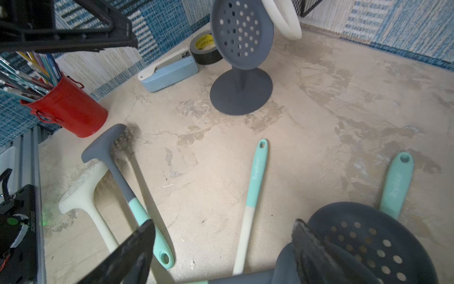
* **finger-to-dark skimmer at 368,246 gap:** 17.1cm
